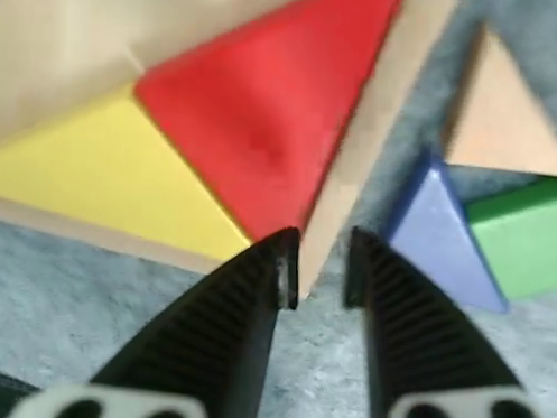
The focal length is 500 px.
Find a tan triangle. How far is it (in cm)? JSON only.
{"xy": [506, 121], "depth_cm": 11.6}
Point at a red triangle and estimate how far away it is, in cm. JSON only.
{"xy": [271, 121], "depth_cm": 12.0}
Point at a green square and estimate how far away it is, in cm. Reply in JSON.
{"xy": [546, 233], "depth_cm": 13.5}
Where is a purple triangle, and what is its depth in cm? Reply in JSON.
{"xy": [439, 239], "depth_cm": 14.0}
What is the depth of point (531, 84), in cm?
12.0
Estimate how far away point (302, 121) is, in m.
0.12
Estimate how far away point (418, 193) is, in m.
0.13
